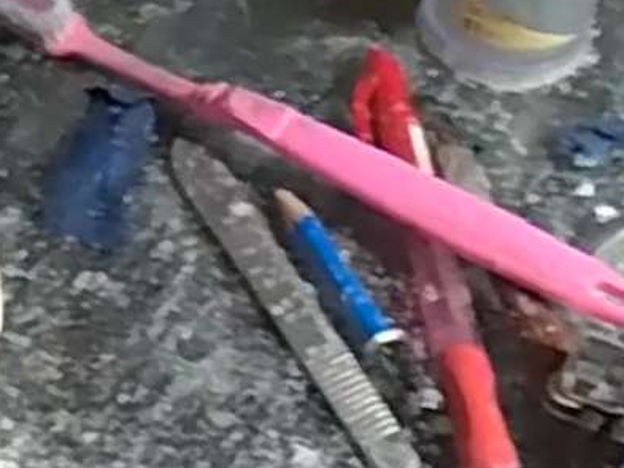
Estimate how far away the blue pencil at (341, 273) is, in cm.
28.5
